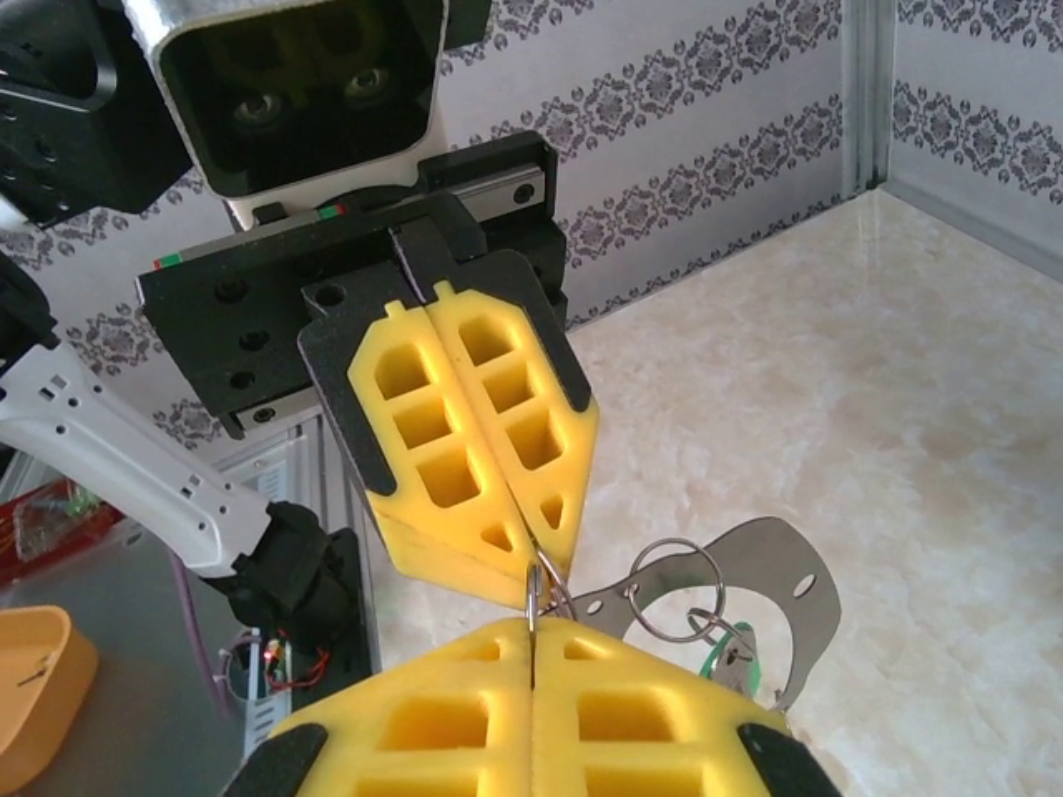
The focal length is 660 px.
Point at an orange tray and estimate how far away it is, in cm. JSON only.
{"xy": [57, 696], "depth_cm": 59.7}
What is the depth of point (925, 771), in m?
0.38
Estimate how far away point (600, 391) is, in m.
0.70
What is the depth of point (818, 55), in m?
0.74
